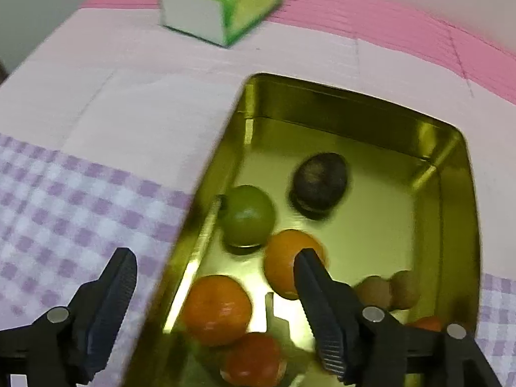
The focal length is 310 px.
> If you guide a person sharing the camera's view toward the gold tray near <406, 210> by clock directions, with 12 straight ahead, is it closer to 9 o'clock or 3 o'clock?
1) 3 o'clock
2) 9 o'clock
1) 3 o'clock
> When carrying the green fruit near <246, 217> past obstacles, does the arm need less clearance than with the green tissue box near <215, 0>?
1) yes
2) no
1) yes
